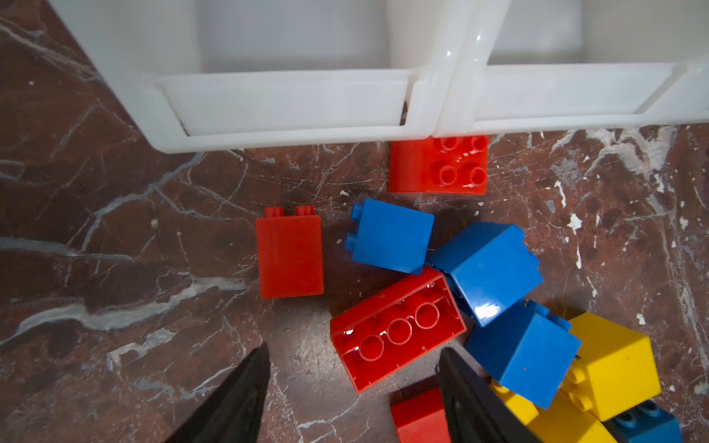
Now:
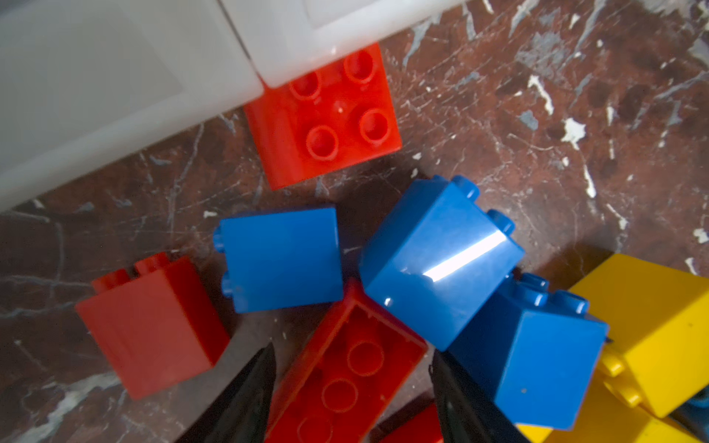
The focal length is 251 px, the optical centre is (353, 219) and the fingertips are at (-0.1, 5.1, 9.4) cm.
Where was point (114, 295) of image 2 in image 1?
[278, 221]
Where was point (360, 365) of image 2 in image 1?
[420, 319]
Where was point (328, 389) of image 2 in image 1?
[394, 322]
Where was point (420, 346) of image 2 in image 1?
[461, 324]
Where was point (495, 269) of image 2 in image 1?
[526, 282]
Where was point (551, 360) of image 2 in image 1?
[544, 353]
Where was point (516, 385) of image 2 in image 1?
[520, 364]
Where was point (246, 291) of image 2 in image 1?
[364, 248]
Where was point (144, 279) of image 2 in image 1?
[300, 218]
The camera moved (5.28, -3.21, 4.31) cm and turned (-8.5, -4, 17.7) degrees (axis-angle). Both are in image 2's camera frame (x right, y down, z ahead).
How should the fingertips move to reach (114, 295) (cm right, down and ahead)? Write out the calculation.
Match in image 1: (278, 221)
Lens distortion: small
Corrected for the turn = (278, 221) rotated by (8.5, 4, -17.7) degrees = (295, 204)
Shift in x = 295 − 114 = 181 px
Pixels from centre = 295 − 353 = -58 px
Depth = (focal length × move right − pixels from centre × move ahead) ÷ shift = (251 × 5.28 − (-58) × 4.31) ÷ 181 = (1325.28 − (-249.98)) ÷ 181 = 1575.26 ÷ 181 = 8.7 cm
Right of the camera ≈ -8.4 cm
Down from the camera ≈ 2.5 cm
Offset = (right, down, depth) − fingertips = (-8.4, 2.5, 8.7) − (-0.1, 5.1, 9.4) = (-8.3, -2.6, -0.7) cm
Between the fingers? no
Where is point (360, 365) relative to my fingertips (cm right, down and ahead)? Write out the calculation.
Match in image 1: (420, 319)
Lens distortion: small
Corrected for the turn = (420, 319) rotated by (8.5, 4, -17.7) degrees = (457, 254)
Shift in y = 254 − 365 = -111 px
Pixels from centre = 254 − 219 = 35 px
Depth = (focal length × move down − pixels from centre × move ahead) ÷ shift = (251 × (-3.21) − 35 × 4.31) ÷ (-111) = (-805.71 − 150.85) ÷ (-111) = -956.56 ÷ (-111) = 8.6 cm
Right of the camera ≈ 0.3 cm
Down from the camera ≈ 4.7 cm
Offset = (right, down, depth) − fingertips = (0.3, 4.7, 8.6) − (-0.1, 5.1, 9.4) = (0.4, -0.4, -0.8) cm
Between the fingers? yes
